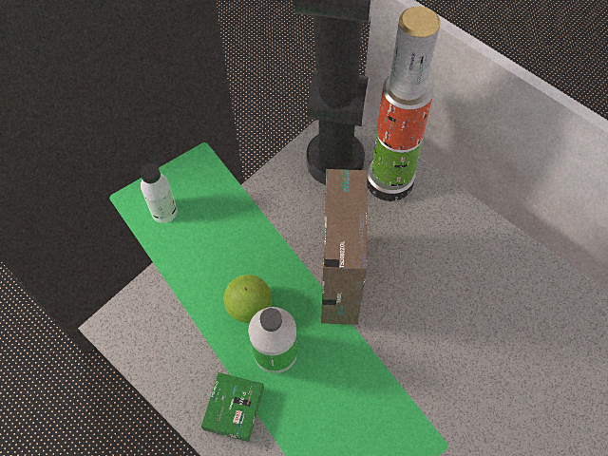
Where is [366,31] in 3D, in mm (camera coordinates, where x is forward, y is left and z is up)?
(2533, -227, 717)

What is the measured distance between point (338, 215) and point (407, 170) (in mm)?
234

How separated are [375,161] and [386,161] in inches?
1.35

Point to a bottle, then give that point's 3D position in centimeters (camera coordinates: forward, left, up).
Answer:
(274, 339), at (96.7, 4.2, -15.6)

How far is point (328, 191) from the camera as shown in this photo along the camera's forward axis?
975 millimetres

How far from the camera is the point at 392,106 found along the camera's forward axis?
3.281 feet

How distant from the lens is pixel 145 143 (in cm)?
155.0

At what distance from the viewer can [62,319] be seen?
68.65 inches

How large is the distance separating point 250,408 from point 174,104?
782 mm

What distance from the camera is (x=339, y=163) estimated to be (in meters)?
1.198

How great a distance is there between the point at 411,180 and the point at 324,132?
179 millimetres

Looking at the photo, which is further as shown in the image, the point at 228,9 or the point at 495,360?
the point at 228,9

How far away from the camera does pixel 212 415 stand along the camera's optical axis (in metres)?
1.010

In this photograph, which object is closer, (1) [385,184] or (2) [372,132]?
(1) [385,184]

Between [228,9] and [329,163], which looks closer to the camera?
[329,163]

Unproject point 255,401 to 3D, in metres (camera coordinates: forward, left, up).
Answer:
(1.019, 0.072, -0.255)

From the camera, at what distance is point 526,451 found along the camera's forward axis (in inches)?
39.67

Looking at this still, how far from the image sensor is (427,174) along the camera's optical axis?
123.6cm
